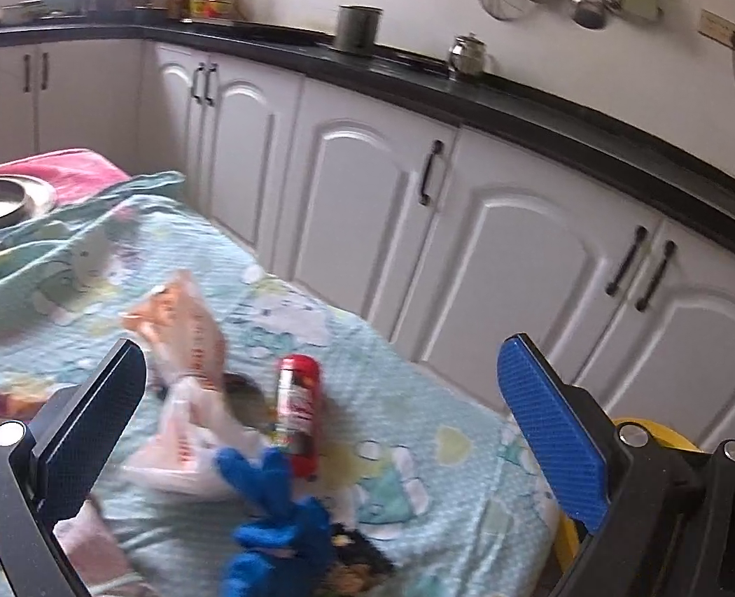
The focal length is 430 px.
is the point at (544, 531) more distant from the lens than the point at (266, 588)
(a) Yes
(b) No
a
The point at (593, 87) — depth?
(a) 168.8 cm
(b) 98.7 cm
b
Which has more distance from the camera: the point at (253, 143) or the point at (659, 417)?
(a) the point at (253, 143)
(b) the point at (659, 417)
a
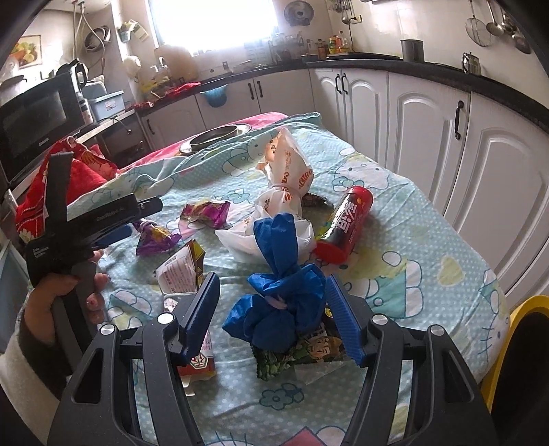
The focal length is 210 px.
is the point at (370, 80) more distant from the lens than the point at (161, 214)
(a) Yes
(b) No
a
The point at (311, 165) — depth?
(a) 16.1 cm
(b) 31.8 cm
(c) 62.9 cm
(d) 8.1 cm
b
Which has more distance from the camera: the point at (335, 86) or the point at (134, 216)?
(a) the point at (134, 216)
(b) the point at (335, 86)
b
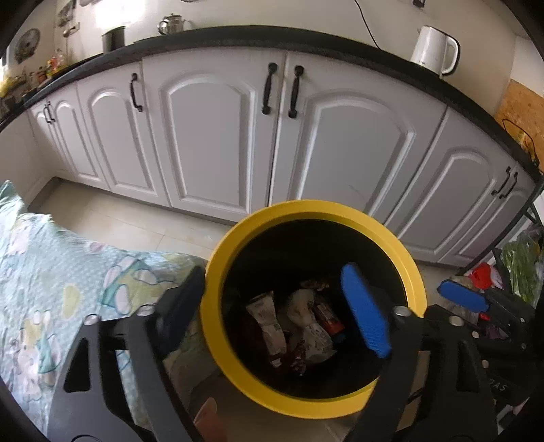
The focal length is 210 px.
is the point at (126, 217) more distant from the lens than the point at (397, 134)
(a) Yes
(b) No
a
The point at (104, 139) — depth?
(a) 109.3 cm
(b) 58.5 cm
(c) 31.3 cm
b
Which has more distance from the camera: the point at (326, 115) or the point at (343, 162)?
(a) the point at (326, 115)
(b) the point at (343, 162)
b
